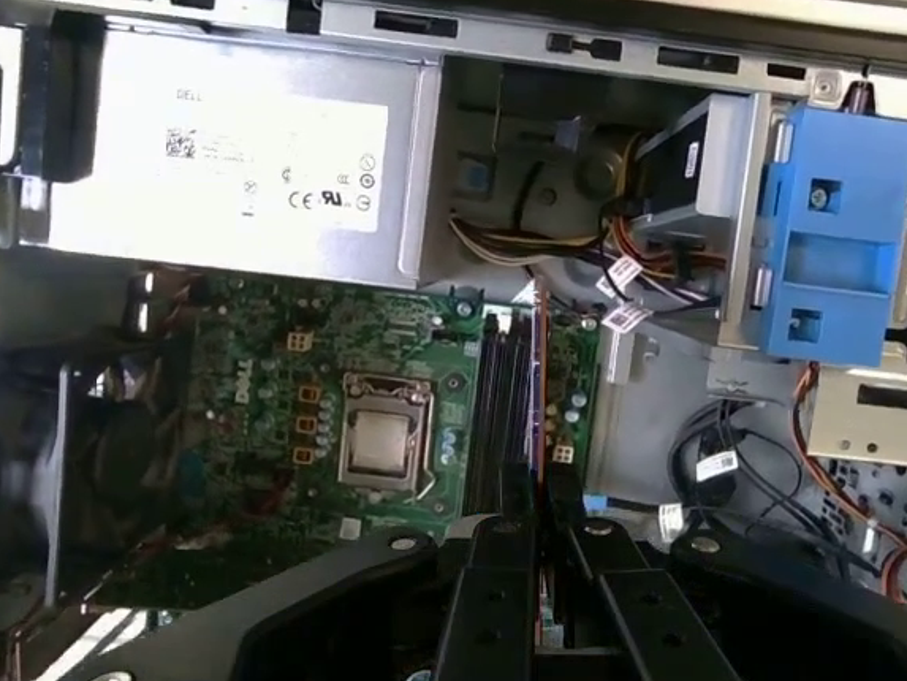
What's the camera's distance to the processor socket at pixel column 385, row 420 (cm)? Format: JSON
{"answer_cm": 36.0}
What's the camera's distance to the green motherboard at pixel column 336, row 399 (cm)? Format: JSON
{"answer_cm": 36.3}
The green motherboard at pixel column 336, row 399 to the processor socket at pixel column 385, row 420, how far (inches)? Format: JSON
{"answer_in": 1.2}
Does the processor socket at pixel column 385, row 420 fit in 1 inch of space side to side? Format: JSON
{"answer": false}
